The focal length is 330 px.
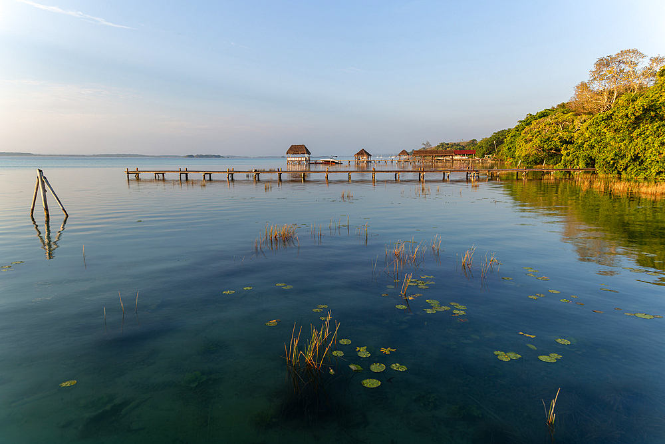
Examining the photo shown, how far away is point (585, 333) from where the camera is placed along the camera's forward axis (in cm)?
599

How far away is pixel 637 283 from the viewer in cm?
844

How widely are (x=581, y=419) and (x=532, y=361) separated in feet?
3.98

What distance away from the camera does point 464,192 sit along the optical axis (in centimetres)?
3347

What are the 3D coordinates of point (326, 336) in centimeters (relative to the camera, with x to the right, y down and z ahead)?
(-11, 197, 561)

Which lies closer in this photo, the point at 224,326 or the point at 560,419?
the point at 560,419

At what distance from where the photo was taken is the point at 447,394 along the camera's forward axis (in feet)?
14.8

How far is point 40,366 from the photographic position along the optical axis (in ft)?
16.9

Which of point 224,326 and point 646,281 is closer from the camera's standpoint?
point 224,326

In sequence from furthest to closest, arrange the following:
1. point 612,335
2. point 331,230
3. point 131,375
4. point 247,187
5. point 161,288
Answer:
point 247,187, point 331,230, point 161,288, point 612,335, point 131,375

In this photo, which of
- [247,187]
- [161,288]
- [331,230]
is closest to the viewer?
[161,288]

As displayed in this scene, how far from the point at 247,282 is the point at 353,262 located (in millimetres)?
3528

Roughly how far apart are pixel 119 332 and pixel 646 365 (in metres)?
8.94

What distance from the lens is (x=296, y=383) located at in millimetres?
4668

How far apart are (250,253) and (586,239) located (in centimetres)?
1344

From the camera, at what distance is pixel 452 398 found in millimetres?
4426

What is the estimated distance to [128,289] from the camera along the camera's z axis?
8273 mm

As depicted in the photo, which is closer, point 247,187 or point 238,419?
point 238,419

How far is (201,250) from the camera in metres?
12.1

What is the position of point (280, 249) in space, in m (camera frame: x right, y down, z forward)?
(-1.96, 1.04, 12.43)

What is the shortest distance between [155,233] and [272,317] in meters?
10.9

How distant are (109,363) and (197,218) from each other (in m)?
15.0

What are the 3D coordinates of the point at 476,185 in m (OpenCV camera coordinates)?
(17.95, -4.56, 40.69)
